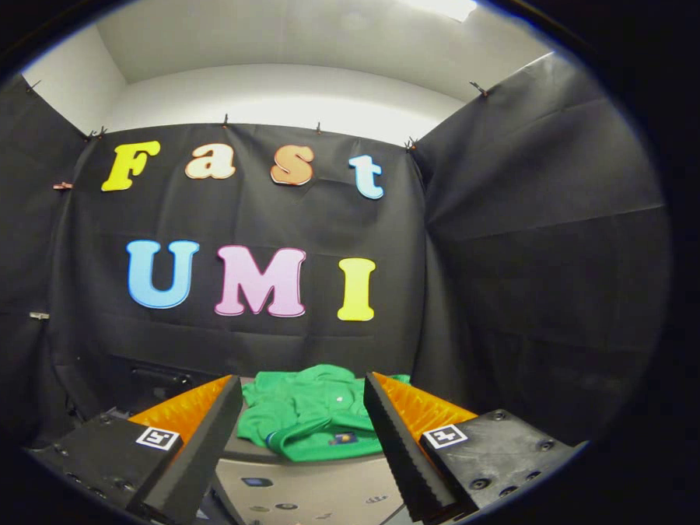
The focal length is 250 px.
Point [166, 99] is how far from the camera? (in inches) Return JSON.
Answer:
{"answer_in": 36.1}
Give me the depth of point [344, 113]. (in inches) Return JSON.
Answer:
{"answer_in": 48.6}
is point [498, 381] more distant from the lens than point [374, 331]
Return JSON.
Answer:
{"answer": false}
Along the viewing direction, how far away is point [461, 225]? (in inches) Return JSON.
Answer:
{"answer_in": 34.9}
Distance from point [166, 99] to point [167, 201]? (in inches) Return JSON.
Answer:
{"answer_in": 35.2}
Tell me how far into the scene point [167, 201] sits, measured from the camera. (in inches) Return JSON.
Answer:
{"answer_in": 33.8}
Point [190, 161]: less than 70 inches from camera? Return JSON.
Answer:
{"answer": true}
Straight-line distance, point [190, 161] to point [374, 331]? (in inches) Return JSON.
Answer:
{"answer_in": 47.9}
